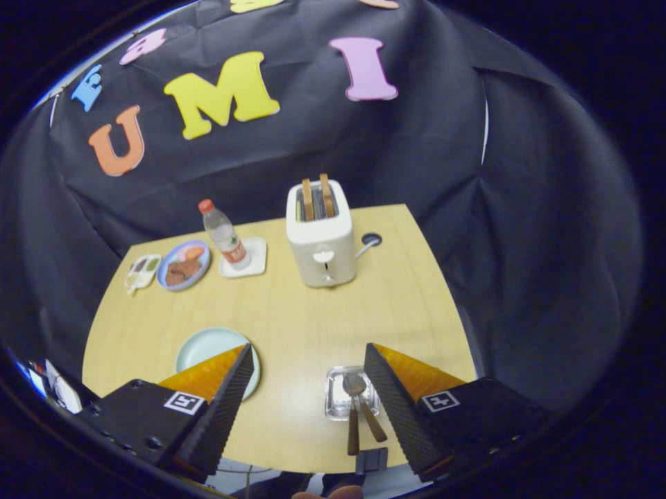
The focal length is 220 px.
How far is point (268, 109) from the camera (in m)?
0.522
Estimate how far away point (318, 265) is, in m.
0.425
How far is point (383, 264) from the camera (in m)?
0.516
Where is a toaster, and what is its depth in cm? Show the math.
Position in the image: (320, 239)
Opposite edges: (289, 242), (352, 223)
Span in pixels = √((352 - 289)² + (242 - 223)²) = 66 px
Physical span ≈ 11.7 cm
Depth = focal length × physical span / span in pixels = 220 × 11.7 / 66 = 39.0 cm
